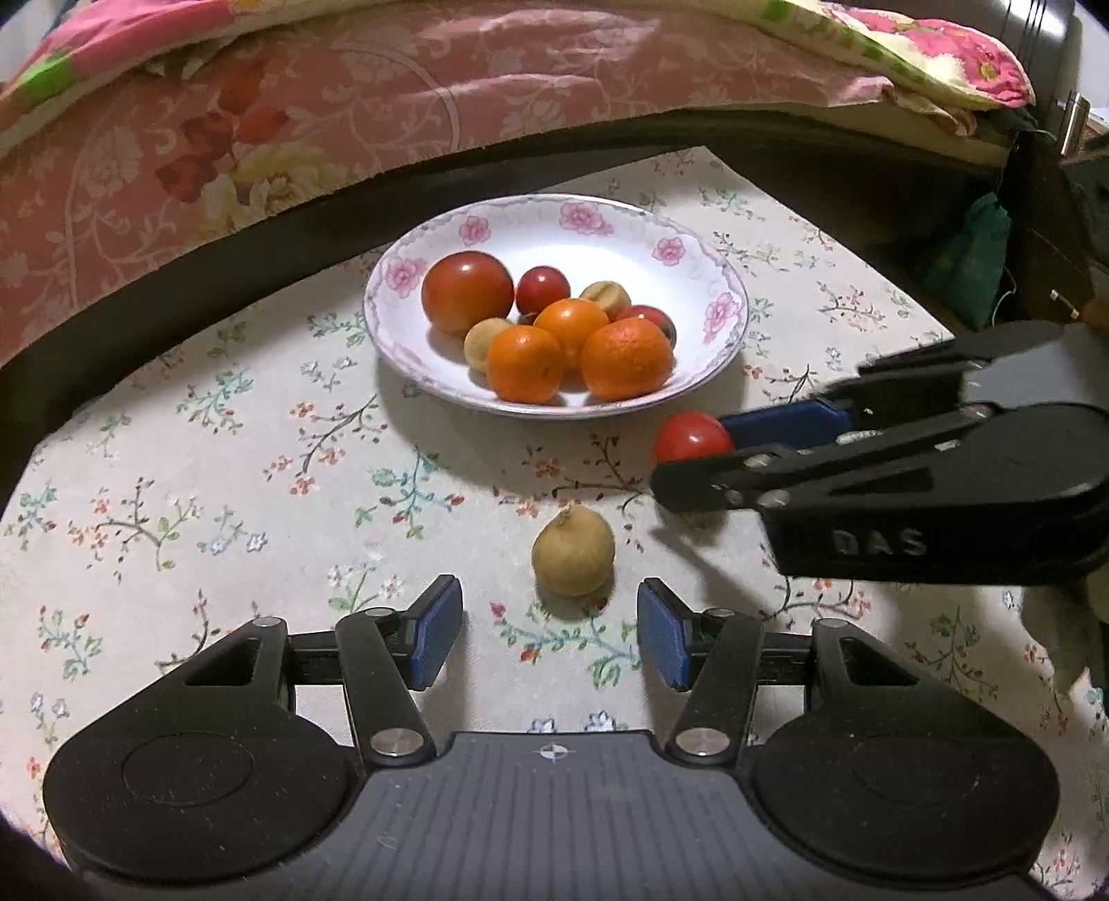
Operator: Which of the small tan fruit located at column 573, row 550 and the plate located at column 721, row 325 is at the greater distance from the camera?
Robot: The plate
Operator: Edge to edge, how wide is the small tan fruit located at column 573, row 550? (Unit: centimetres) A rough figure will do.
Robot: 3 centimetres
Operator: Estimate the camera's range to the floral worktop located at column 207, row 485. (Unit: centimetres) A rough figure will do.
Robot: 20 centimetres
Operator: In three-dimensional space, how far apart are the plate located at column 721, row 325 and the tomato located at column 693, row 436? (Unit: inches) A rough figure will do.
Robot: 3 inches
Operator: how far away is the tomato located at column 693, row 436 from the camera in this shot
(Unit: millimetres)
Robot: 176 millimetres
